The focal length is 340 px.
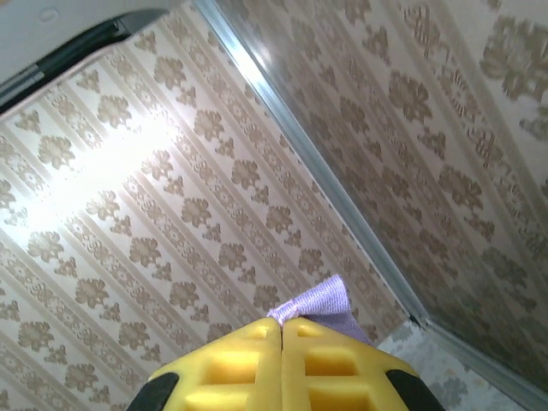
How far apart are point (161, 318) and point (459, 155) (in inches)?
26.88

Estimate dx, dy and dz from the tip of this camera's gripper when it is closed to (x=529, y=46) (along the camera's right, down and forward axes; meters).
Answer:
(0.185, -0.152, 0.150)

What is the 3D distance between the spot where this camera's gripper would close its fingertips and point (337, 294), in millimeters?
28

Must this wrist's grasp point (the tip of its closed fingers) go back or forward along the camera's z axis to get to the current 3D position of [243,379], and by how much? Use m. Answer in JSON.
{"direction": "back", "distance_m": 0.020}

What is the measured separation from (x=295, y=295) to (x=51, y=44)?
2611 millimetres

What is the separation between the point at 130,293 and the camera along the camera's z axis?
0.737m

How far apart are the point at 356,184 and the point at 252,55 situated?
0.355 meters

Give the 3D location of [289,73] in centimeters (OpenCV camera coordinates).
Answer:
(2.5, -24.5, 61.9)

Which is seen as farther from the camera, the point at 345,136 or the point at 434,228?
the point at 345,136

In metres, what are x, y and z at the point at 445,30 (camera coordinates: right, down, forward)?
(0.150, -0.155, 0.292)

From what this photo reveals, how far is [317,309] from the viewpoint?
10.9 cm

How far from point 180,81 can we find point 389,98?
1.549 ft

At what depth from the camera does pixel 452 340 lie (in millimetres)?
764

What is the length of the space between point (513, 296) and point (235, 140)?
0.587 meters

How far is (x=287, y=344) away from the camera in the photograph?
74mm

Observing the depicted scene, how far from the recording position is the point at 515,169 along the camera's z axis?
0.327 metres

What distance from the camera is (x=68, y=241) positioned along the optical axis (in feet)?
2.277

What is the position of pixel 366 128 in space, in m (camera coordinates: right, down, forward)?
(0.141, -0.120, 0.519)

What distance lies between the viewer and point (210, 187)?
754mm

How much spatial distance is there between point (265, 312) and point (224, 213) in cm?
26.5

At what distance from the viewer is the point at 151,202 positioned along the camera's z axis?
72.7cm

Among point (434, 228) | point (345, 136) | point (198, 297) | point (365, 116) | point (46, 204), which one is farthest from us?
point (198, 297)

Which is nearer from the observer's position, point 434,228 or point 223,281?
point 434,228

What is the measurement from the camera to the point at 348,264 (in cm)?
85.9

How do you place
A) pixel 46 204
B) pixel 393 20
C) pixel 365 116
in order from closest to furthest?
pixel 393 20 < pixel 365 116 < pixel 46 204

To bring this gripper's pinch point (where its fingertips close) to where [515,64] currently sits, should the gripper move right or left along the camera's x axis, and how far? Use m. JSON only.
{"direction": "right", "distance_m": 0.187}

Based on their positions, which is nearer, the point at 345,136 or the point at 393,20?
the point at 393,20
